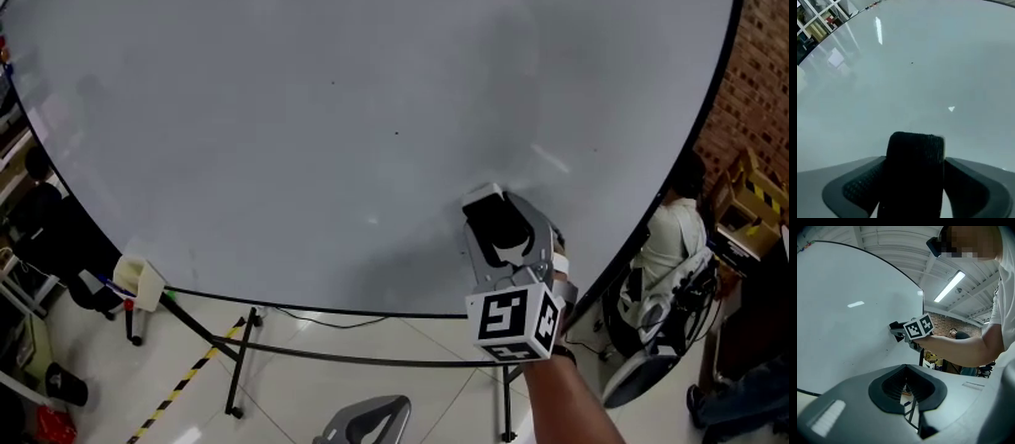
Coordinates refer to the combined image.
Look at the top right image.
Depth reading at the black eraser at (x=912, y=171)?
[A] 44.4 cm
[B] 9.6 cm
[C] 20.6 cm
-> B
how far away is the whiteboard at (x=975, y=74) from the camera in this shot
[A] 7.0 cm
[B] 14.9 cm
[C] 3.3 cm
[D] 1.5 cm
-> B
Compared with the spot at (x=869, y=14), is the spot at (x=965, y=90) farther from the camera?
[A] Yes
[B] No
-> B
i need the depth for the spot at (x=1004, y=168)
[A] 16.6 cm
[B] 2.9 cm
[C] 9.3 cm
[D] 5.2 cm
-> C
